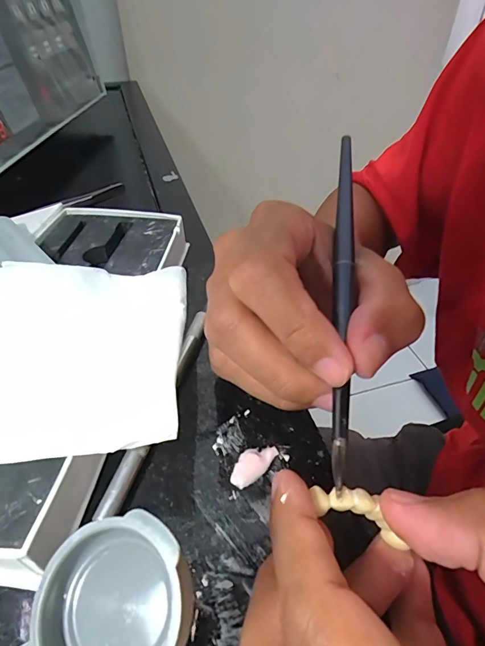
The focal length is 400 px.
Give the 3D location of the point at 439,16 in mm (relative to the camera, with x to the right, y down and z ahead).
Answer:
(451, -703, 923)

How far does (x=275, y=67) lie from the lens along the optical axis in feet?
3.37

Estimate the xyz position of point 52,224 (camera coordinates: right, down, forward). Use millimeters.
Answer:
(-124, -64, 262)

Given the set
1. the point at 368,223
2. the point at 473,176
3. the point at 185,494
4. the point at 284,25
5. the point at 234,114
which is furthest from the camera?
the point at 234,114

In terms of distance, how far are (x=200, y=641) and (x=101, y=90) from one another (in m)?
0.64

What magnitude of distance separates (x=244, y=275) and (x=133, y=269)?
120 millimetres

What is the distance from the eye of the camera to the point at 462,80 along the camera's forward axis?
26.9 cm

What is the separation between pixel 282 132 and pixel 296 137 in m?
0.04

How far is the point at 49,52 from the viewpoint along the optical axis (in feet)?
1.47

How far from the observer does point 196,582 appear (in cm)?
13.6

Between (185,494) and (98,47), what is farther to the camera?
(98,47)

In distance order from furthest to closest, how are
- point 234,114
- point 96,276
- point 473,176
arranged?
point 234,114 > point 473,176 > point 96,276

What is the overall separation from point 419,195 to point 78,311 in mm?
275

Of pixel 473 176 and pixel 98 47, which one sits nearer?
pixel 473 176

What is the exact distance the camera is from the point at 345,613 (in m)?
0.08

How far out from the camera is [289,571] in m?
0.09

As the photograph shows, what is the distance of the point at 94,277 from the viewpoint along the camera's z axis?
19.9 centimetres

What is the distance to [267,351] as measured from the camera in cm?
13.4

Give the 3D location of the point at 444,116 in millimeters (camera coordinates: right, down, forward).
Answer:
(143, -146, 285)

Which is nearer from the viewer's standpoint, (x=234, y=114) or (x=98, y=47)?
(x=98, y=47)

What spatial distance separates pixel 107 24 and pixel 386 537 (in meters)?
0.84

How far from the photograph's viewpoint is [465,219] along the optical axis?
11.07 inches
